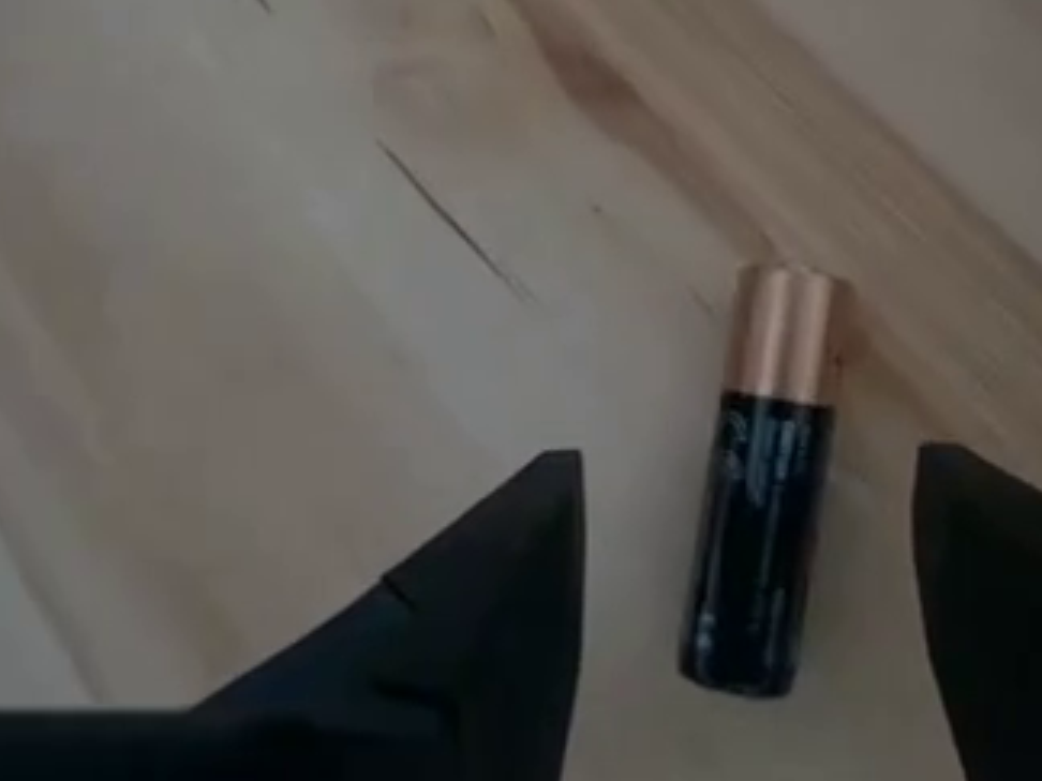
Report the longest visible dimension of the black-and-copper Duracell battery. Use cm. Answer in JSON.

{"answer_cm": 4.9}

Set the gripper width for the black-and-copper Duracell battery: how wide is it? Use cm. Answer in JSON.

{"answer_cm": 1.3}

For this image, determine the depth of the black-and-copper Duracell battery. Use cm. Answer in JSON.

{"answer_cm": 11.9}

